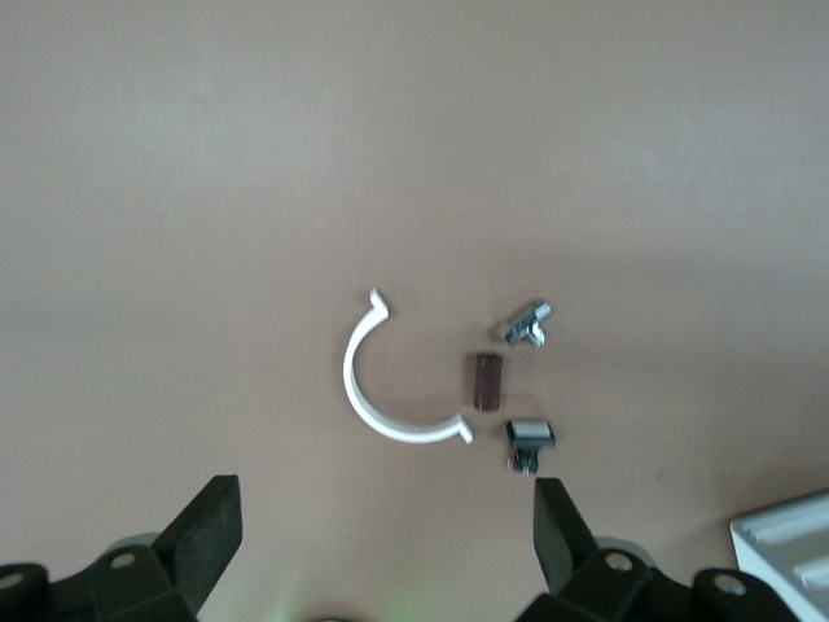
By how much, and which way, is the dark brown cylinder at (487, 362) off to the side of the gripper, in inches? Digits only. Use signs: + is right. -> 3.3
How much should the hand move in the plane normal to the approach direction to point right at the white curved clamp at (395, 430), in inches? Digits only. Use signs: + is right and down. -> [-0.6, 4.0]
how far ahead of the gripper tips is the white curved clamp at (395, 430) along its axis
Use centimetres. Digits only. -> 39.3
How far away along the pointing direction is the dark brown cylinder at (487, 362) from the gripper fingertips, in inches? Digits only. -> 14.8
